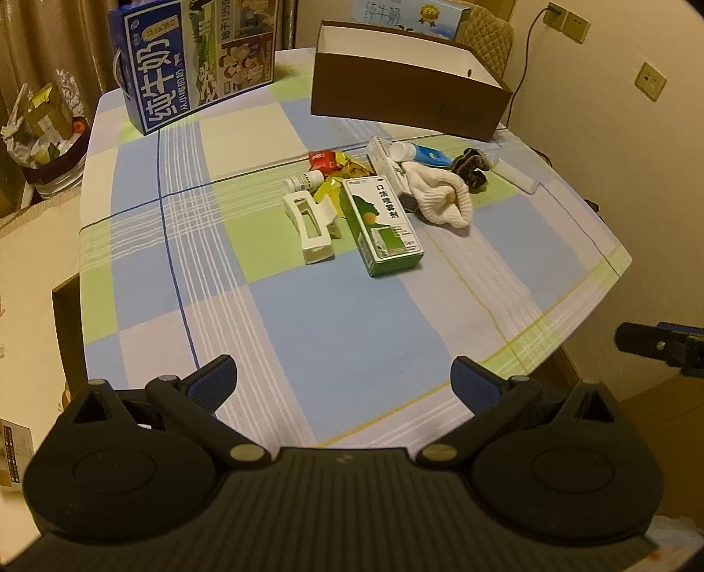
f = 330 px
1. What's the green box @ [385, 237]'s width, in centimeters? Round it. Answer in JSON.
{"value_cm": 6}
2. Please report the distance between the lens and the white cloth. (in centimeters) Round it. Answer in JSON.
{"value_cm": 36}
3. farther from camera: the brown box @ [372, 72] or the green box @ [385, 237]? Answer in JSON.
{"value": "brown box"}
